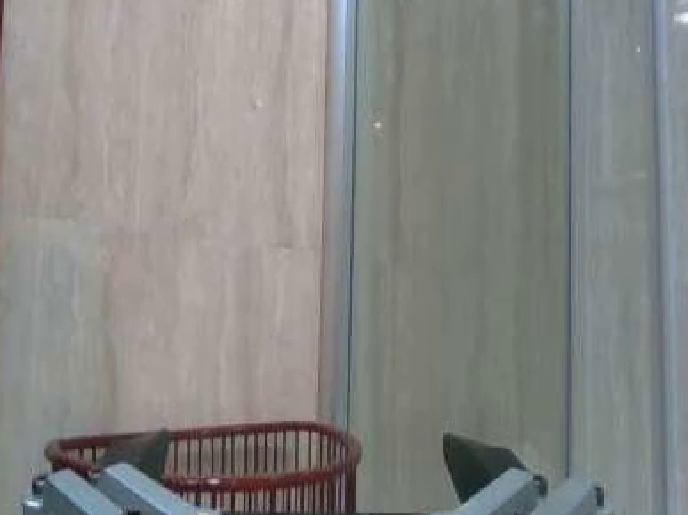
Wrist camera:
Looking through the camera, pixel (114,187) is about 27.8in away.
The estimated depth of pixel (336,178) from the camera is 36.3in.
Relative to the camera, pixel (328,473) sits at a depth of 24.6in.
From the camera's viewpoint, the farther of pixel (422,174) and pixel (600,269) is pixel (422,174).
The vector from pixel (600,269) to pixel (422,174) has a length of 10.8in.
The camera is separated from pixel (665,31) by 26.1in.
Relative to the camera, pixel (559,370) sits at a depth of 27.6in.
